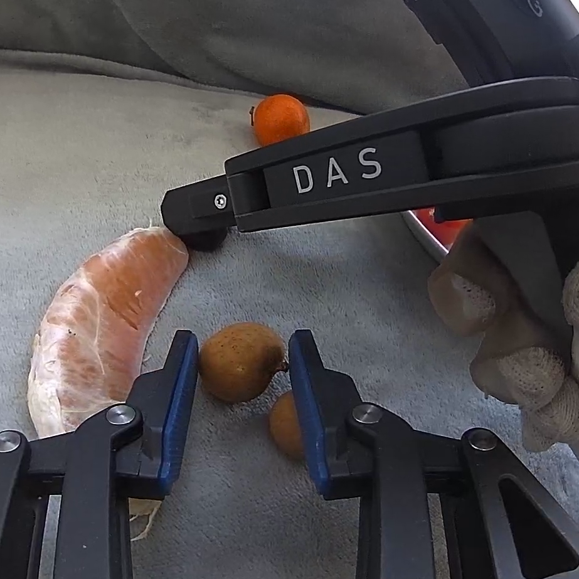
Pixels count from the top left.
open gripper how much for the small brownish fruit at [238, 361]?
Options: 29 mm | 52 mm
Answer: 29 mm
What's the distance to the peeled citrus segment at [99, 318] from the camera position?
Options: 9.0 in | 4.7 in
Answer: 4.7 in
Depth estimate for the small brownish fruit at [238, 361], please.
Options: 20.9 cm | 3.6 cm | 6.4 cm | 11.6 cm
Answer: 11.6 cm
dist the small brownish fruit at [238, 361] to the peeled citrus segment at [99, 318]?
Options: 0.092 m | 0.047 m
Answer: 0.047 m
